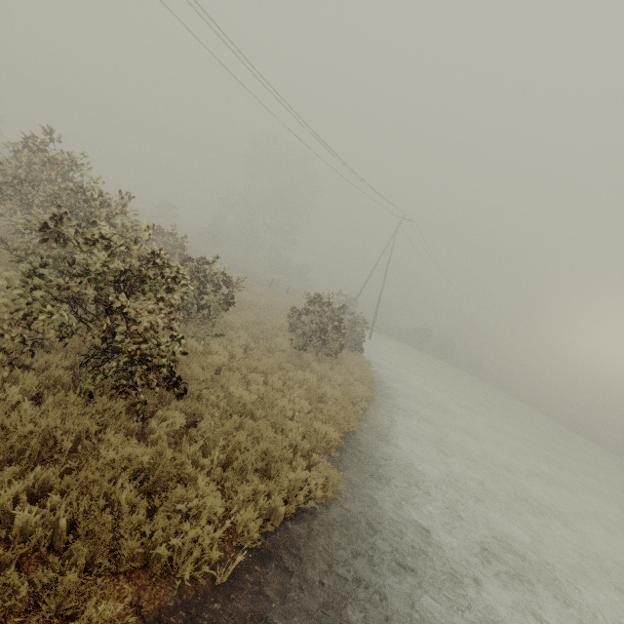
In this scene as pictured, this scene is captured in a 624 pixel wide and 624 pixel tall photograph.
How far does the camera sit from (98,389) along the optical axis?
5.25 meters

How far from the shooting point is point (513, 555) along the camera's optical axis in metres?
7.50

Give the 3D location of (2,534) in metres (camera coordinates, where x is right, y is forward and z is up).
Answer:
(-3.16, 3.19, -2.28)

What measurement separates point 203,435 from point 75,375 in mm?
2712

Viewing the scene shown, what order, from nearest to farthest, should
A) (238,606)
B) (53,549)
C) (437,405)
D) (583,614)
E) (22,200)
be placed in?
(53,549) → (238,606) → (583,614) → (22,200) → (437,405)

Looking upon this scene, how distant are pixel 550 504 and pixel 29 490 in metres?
16.1

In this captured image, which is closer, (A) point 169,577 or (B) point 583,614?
(A) point 169,577

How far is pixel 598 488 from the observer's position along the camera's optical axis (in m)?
18.8

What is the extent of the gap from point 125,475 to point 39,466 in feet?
3.02

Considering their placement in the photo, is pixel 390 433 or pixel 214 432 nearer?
pixel 214 432

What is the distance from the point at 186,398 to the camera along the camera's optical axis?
6781 mm

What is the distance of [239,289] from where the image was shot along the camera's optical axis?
9859 millimetres

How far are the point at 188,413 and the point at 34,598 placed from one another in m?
3.10

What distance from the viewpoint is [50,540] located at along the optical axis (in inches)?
128

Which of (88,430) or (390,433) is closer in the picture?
(88,430)

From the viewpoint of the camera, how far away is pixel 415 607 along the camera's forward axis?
4.77 metres

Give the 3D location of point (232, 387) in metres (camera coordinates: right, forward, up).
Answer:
(-1.78, 6.99, -1.69)

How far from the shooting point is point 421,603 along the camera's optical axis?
4906mm

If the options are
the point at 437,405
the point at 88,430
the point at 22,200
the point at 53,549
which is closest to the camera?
the point at 53,549

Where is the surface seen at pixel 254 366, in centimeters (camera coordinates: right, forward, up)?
(-167, 913, -158)

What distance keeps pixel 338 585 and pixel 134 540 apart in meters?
2.93
